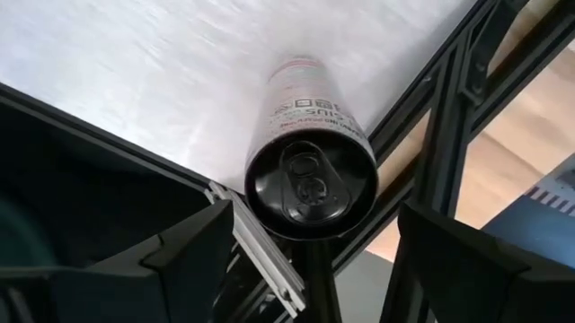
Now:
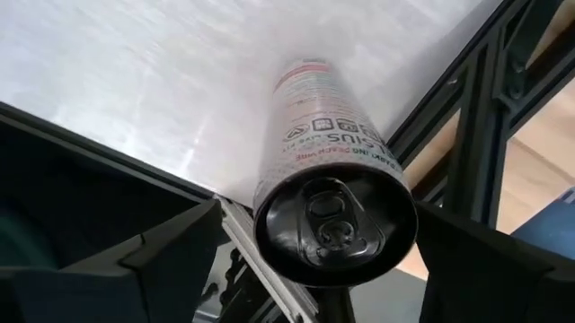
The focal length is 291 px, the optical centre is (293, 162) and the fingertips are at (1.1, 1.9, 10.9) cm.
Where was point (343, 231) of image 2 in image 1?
[317, 188]
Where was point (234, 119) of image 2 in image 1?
[231, 110]
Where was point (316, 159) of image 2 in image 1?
[295, 126]
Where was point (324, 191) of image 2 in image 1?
[302, 153]
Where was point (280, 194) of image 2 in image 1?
[266, 156]
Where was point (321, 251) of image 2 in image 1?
[300, 206]
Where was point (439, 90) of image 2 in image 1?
[416, 87]
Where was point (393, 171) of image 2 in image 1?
[357, 138]
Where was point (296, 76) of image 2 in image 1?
[287, 69]
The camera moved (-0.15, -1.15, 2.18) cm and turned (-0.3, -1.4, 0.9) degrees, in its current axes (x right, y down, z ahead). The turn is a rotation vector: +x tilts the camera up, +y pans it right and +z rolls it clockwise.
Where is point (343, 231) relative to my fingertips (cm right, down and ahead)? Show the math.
In image 1: (317, 188)
Lens distortion: small
Without the rotation = (317, 188) rotated by (0.3, 1.4, -0.9) degrees = (325, 186)
Shift in y = 186 - 231 = -45 px
Pixels from centre = 186 - 162 = 24 px
Depth = (focal length * move down - pixels from centre * move ahead) / shift = (291 * (-1.15) - 24 * 2.18) / (-45) = (-334.65 - 52.32) / (-45) = -386.97 / (-45) = 8.6 cm
Right of the camera = (x - centre x) * depth / focal length = (343 - 293) * 8.6 / 291 = 1.5 cm
Down from the camera = (y - centre y) * depth / focal length = (231 - 162) * 8.6 / 291 = 2.0 cm
From the fingertips = (right, down, depth) - fingertips = (1.5, 2.0, 8.6) - (1.1, 1.9, 10.9) = (0.4, 0.1, -2.3) cm
Between the fingers? yes
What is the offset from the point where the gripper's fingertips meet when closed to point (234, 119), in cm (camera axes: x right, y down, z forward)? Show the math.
In image 1: (231, 110)
Lens distortion: small
Without the rotation = (231, 110) rotated by (0.3, 1.4, -0.9) degrees = (238, 110)
Shift in y = 110 - 119 = -9 px, too small to triangulate
Estimated depth ≈ 24.0 cm
Right of the camera = (x - centre x) * depth / focal length = (234 - 293) * 24.0 / 291 = -4.9 cm
Down from the camera = (y - centre y) * depth / focal length = (119 - 162) * 24.0 / 291 = -3.5 cm
From the fingertips = (right, down, depth) - fingertips = (-4.9, -3.5, 24.0) - (1.1, 1.9, 10.9) = (-6.0, -5.4, 13.1) cm
Between the fingers? no
